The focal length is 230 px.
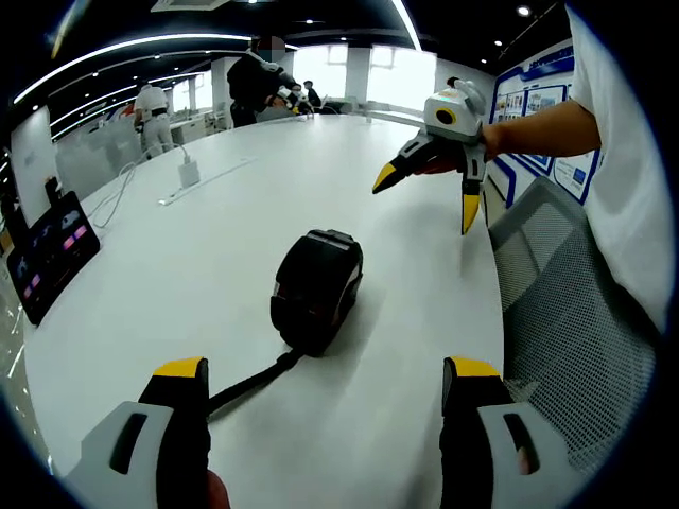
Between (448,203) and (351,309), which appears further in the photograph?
(448,203)

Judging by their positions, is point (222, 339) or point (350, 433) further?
point (222, 339)

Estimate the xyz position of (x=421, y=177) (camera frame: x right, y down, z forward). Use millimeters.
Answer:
(228, -211, 527)

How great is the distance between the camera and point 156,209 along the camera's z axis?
34.6 centimetres

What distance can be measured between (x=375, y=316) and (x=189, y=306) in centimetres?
19.2

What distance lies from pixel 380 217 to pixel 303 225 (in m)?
0.123

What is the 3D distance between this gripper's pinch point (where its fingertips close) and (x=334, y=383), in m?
0.057

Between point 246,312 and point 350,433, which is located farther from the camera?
point 246,312

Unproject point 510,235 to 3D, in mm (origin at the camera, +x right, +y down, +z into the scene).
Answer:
(320, -41, 312)

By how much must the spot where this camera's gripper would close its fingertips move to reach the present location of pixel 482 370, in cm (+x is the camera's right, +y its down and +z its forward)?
(6.6, -0.6, -3.7)

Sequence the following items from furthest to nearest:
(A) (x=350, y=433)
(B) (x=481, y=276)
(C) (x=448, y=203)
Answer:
(C) (x=448, y=203)
(B) (x=481, y=276)
(A) (x=350, y=433)

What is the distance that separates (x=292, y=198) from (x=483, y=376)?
37.1 centimetres

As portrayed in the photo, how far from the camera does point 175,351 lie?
0.515 feet

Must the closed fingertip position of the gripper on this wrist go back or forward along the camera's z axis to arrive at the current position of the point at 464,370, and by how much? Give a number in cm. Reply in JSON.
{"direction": "back", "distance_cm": 3.4}

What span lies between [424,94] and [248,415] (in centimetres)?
588.1

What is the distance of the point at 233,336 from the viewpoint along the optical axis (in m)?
0.180

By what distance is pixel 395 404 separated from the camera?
14.3 cm

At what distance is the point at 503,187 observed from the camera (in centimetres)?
239.2

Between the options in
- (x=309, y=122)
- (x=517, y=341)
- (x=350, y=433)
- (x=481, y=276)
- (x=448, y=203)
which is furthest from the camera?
(x=309, y=122)

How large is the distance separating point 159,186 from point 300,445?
629 mm

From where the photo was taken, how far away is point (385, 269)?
0.260m

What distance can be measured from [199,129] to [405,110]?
4.395 m

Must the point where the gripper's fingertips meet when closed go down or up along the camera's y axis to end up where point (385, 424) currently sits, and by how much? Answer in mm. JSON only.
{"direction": "down", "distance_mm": 66}

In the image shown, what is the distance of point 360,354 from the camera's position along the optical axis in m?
0.177

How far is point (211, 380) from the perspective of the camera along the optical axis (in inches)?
5.72

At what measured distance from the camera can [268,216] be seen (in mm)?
332

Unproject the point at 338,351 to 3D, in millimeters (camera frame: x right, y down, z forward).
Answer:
(4, 79, 179)
